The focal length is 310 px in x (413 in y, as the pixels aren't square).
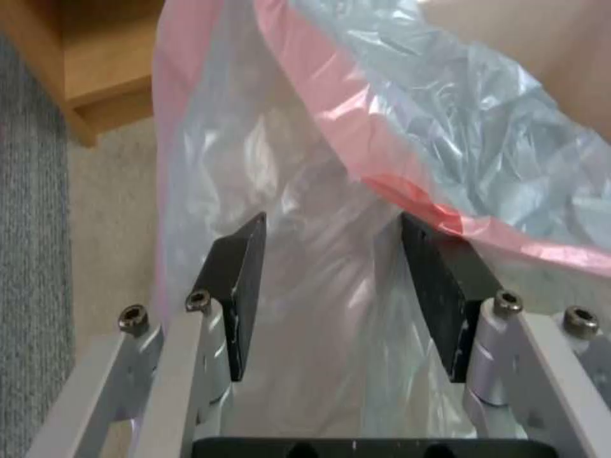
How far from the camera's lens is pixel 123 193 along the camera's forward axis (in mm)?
444

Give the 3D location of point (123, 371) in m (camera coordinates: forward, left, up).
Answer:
(0.073, 0.043, -0.025)

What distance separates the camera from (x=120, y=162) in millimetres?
460

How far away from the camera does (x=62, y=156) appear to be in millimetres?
459

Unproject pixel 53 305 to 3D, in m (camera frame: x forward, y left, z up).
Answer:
(0.392, 0.319, -0.073)

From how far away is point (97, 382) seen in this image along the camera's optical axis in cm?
6.5

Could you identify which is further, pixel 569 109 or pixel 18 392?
pixel 18 392

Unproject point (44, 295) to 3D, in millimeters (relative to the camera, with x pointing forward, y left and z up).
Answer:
(394, 332, -65)

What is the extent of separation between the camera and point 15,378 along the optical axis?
1.194 ft

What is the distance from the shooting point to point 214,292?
0.286 ft

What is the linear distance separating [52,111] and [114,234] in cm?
20.5

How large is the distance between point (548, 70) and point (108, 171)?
52.8 cm

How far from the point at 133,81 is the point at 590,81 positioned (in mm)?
500

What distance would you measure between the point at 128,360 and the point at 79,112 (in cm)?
47.6

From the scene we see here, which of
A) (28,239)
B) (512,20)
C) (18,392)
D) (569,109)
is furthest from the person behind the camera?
(28,239)

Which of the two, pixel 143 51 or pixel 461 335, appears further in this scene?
pixel 143 51

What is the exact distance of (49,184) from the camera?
0.444 metres

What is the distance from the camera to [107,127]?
18.49 inches

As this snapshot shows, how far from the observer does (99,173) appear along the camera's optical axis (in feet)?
1.486

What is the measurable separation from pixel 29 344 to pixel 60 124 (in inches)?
9.88

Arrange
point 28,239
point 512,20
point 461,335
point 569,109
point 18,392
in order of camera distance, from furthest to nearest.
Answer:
point 28,239
point 18,392
point 569,109
point 512,20
point 461,335

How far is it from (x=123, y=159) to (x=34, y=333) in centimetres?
20.2
